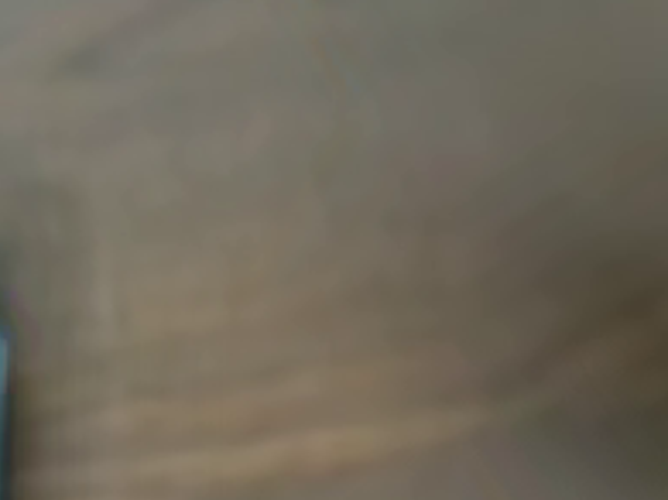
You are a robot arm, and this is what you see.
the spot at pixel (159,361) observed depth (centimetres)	47.0
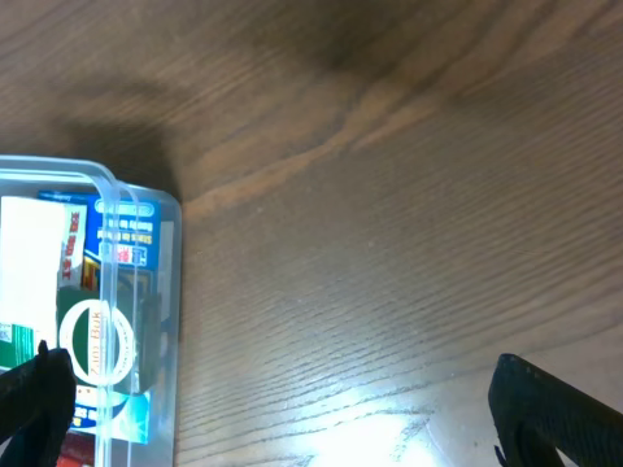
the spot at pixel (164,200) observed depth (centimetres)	28.9
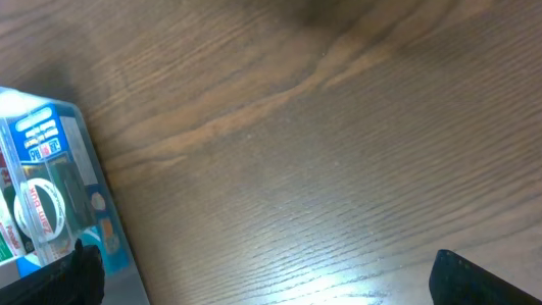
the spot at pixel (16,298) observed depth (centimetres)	6.3
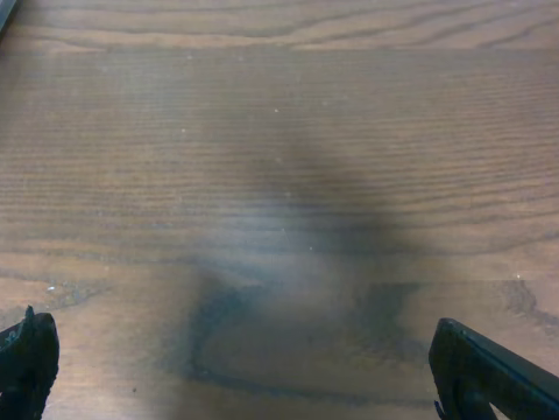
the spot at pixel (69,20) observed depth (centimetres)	28.0
